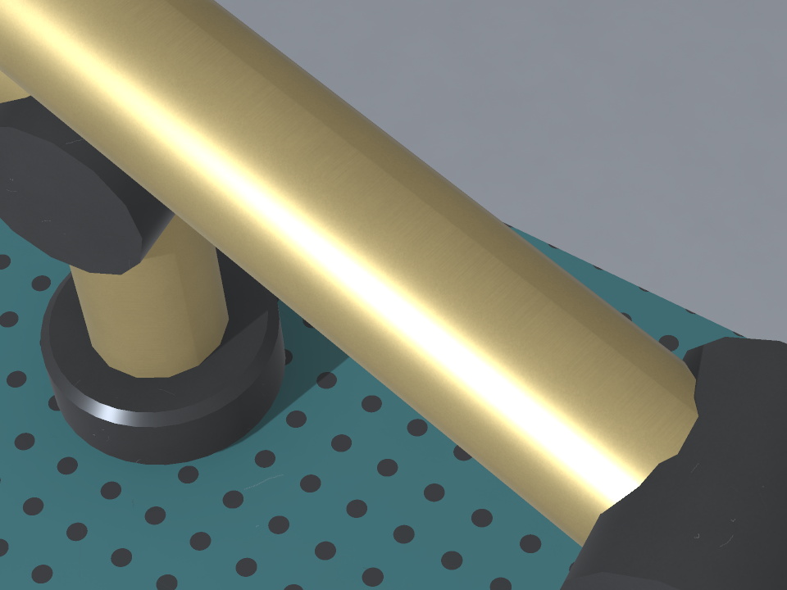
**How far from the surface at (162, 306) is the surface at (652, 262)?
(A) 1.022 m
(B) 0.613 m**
(A) 1.022 m

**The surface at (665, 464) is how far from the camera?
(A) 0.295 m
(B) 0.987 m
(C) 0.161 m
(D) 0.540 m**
(D) 0.540 m

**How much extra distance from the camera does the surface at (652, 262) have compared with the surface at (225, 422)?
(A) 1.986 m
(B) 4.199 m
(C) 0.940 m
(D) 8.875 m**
(C) 0.940 m

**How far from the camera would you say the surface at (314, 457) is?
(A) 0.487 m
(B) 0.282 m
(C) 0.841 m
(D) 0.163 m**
(C) 0.841 m

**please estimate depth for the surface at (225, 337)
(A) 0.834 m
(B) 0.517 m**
(A) 0.834 m

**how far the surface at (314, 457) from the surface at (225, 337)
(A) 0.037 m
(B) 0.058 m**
(B) 0.058 m

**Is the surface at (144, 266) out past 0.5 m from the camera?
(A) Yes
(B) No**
(A) Yes

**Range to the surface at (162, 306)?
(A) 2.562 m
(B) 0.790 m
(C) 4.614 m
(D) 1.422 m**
(B) 0.790 m

